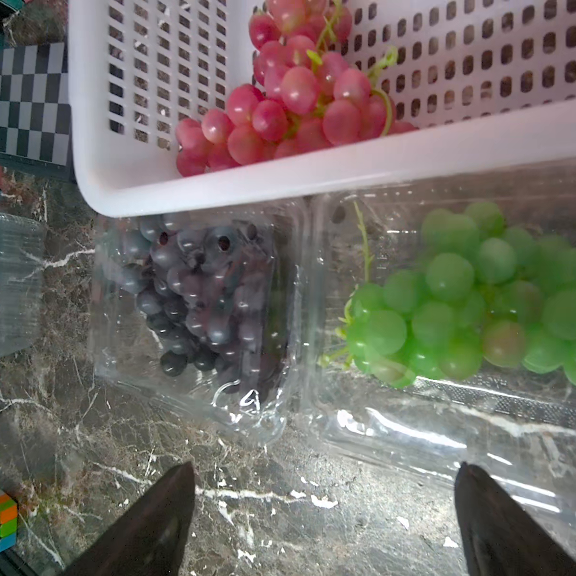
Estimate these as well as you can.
Relative to the gripper, how far over to the left or right is the white basket @ (160,58), in centimeters? Count right as positive.
=> -11.0
How far must I push the gripper forward so the fingertips line up with the white basket @ (160,58), in centimeters?
=> 19.7
